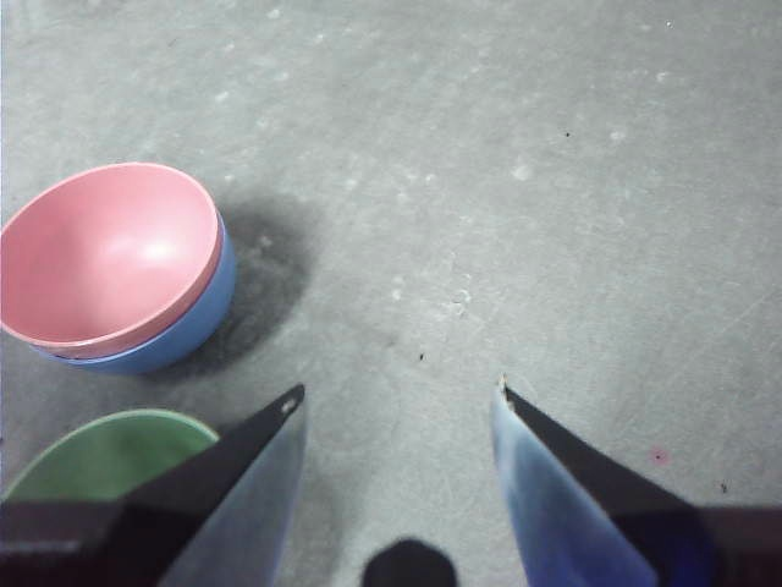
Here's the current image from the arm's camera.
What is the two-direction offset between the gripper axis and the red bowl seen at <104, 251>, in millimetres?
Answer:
225 millimetres to the left, 51 millimetres down.
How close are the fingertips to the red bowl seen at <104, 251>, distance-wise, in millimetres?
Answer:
370 millimetres.
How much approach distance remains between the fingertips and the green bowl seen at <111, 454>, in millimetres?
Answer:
156 millimetres.
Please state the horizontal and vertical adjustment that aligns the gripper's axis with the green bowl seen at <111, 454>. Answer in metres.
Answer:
0.171 metres to the left, 0.136 metres down.
